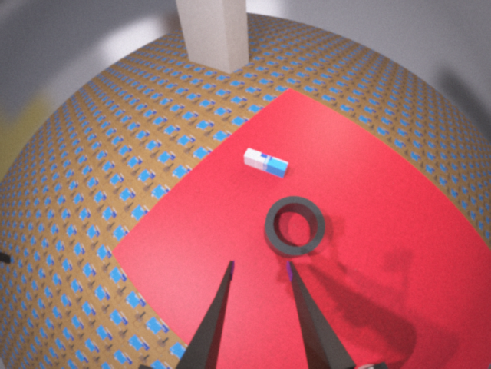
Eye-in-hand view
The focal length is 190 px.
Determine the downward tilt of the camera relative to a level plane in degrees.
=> 62 degrees.
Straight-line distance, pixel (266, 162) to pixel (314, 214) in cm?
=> 14.2 centimetres.
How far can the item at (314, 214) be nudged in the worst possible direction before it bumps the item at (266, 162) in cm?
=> 6.2 centimetres.
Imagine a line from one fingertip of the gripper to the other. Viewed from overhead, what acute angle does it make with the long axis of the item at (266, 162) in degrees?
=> 23 degrees.
